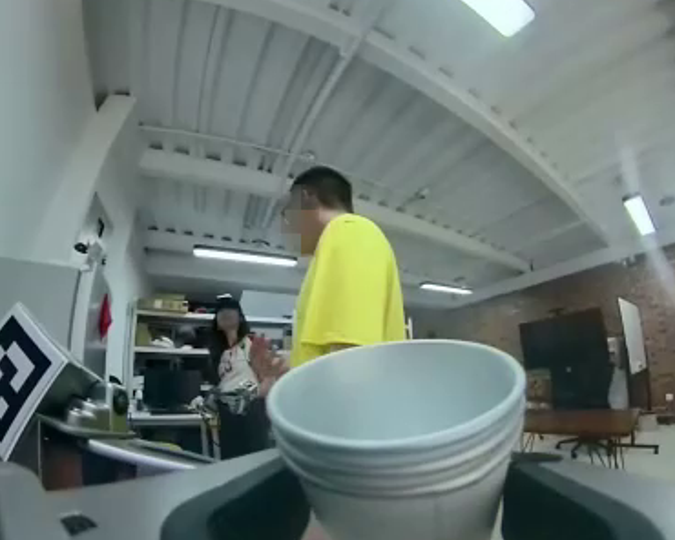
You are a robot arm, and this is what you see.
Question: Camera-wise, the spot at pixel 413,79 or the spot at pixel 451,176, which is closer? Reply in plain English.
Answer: The nearer one is the spot at pixel 413,79.

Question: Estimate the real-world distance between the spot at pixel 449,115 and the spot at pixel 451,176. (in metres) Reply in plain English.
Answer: Looks like 0.7 meters.

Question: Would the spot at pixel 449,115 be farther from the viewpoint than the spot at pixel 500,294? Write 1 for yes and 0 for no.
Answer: 0

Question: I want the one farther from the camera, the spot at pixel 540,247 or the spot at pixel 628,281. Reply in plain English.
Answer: I think the spot at pixel 540,247.

